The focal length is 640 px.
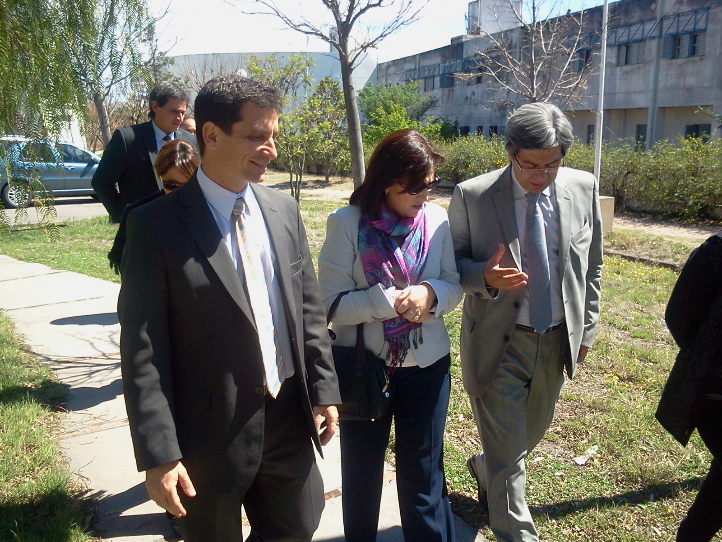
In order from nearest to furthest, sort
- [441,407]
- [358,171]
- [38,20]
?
[441,407]
[38,20]
[358,171]

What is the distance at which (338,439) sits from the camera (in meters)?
4.15

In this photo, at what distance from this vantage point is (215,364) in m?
2.02

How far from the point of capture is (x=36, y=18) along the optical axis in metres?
3.52

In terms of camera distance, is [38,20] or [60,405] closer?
[38,20]

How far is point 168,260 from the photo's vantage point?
196 centimetres

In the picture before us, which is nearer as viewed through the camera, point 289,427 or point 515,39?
point 289,427

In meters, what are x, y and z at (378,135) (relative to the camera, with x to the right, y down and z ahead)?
(0.76, -5.76, 27.27)

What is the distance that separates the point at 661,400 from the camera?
8.35ft

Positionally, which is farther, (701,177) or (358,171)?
(701,177)

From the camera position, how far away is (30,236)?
40.1 ft

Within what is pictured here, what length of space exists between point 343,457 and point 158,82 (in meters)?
3.40

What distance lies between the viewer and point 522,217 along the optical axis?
294cm

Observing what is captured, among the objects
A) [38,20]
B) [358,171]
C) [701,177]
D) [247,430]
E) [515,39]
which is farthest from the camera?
[515,39]

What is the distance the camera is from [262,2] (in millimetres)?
6926

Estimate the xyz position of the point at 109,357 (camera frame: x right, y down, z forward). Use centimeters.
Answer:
(-215, 74, 548)

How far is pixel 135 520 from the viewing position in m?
3.21

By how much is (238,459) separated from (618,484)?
2.26 meters

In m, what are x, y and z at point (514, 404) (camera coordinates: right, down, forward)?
(0.69, 0.60, 2.88)

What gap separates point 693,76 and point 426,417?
26277 mm

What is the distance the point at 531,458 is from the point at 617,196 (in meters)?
12.3

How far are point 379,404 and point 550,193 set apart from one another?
1.26 meters

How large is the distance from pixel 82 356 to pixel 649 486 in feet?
14.6
